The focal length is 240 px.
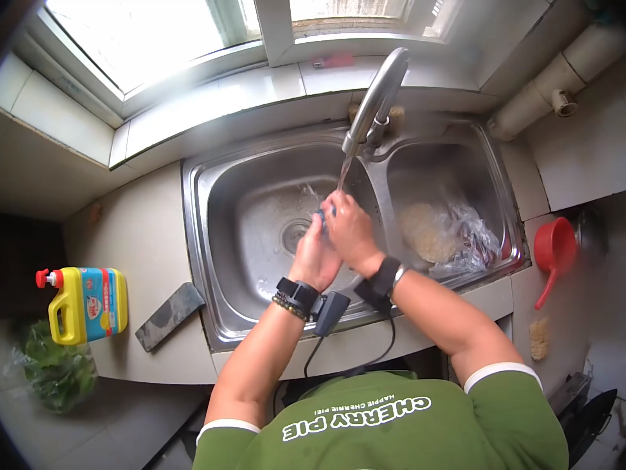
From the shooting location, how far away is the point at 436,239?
570mm

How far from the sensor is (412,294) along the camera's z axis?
0.990ft

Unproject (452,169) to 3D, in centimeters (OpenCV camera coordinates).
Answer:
(37.3, -18.0, 55.5)

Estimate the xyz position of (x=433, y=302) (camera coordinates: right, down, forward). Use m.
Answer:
(0.158, 0.088, 0.279)

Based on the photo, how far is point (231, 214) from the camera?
0.590 meters

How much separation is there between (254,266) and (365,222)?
36.9 centimetres

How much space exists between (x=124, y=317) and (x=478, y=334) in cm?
66.8

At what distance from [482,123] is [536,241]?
12.90 inches

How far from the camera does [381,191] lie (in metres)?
0.472

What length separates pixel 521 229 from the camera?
43.5 cm

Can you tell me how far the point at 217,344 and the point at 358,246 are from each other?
1.111 feet

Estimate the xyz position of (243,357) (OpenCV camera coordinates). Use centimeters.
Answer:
(-9.5, 16.1, 28.1)

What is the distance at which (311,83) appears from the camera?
1.257 ft

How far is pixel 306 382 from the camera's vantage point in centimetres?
50.8

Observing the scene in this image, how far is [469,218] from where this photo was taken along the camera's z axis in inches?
19.04

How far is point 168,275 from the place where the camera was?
446 millimetres
